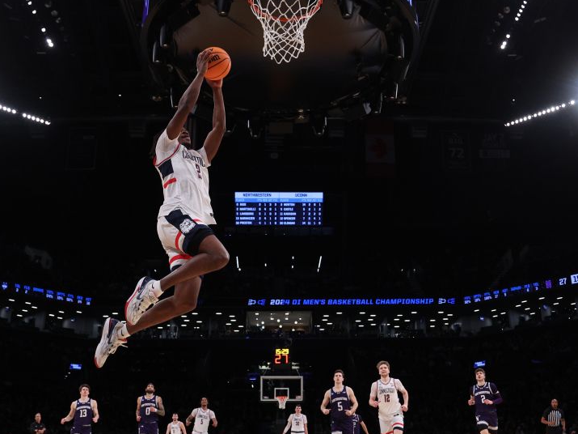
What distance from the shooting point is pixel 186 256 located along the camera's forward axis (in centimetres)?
525

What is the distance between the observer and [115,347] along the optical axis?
18.4 ft

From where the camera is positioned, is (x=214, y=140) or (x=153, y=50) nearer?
(x=214, y=140)

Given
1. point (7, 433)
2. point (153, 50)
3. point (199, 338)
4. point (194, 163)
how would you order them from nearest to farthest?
point (194, 163) < point (153, 50) < point (7, 433) < point (199, 338)

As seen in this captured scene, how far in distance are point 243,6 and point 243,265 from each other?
25735 mm

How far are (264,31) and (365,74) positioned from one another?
2.37 metres

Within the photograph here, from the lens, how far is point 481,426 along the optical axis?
12.0 meters

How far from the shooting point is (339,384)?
12.0 m

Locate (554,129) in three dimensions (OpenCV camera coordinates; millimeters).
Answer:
(9153, -3026, 22279)

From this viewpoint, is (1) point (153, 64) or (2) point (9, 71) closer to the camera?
(1) point (153, 64)

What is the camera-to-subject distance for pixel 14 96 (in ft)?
56.7

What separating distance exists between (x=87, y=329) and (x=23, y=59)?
838 inches

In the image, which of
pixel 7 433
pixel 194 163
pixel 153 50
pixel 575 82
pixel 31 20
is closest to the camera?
pixel 194 163

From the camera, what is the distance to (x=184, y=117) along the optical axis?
5395 mm

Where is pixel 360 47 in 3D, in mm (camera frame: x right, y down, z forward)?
(1183, -2795, 10563)

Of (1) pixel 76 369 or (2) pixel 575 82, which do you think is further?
(1) pixel 76 369

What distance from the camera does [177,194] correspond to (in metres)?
5.45

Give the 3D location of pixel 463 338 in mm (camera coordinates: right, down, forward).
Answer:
(8757, 6108, 32561)

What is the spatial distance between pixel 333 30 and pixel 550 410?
10.6m

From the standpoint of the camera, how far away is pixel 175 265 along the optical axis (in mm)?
5299

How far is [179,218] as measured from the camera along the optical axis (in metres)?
5.28

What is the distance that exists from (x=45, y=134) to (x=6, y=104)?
1366mm

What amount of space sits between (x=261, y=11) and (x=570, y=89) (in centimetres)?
1165
